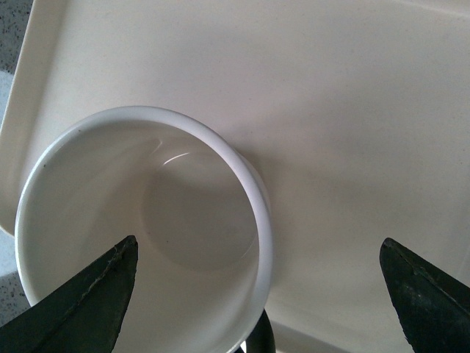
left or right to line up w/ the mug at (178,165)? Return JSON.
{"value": "left"}
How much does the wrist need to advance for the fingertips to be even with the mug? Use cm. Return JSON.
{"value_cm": 9.0}
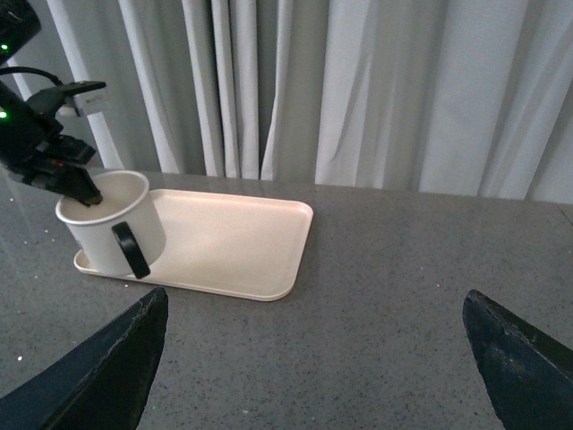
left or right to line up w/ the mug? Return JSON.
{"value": "left"}
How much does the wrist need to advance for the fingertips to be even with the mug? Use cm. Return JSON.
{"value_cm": 22.6}
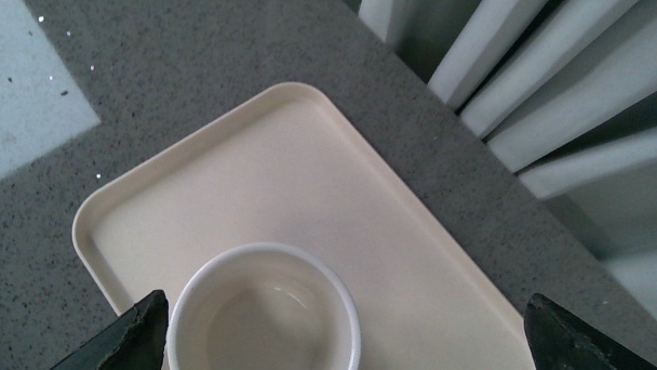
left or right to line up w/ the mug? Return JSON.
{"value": "left"}
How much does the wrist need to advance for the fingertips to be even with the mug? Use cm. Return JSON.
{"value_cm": 12.7}
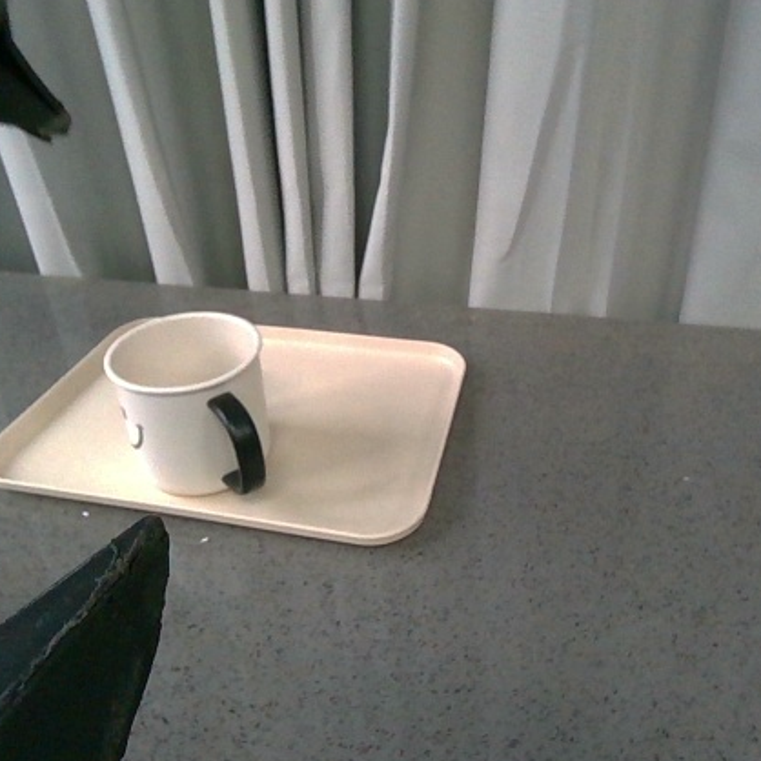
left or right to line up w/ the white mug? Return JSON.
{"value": "left"}
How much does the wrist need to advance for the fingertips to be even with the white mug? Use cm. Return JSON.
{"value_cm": 27.5}
